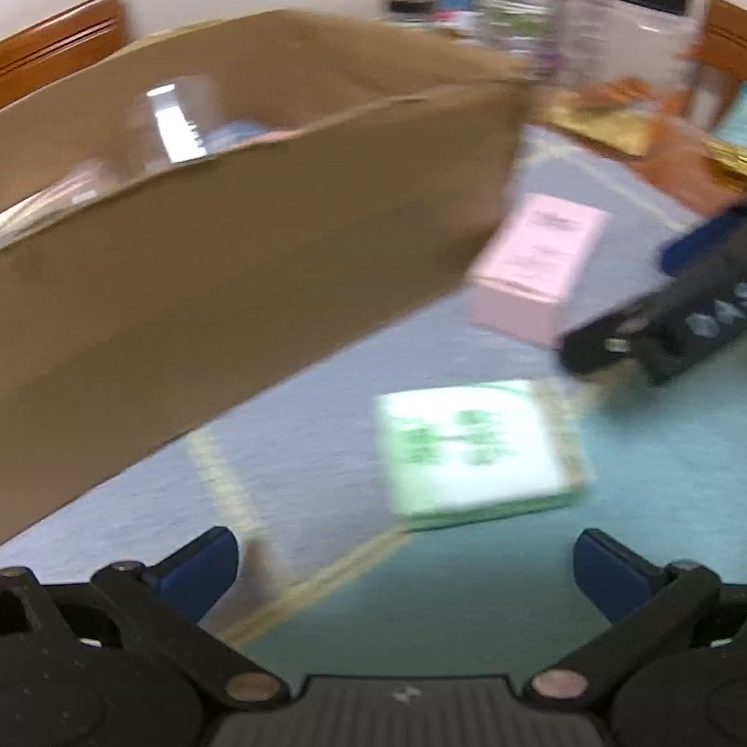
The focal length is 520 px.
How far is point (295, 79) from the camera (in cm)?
31.1
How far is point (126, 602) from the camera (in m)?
0.078
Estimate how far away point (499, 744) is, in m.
0.049
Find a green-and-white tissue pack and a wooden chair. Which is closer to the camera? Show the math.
Green-and-white tissue pack: at (476, 446), depth ≈ 17.0 cm
Wooden chair: at (41, 50), depth ≈ 64.8 cm
Comparison: 17.0 < 64.8
Closer: green-and-white tissue pack
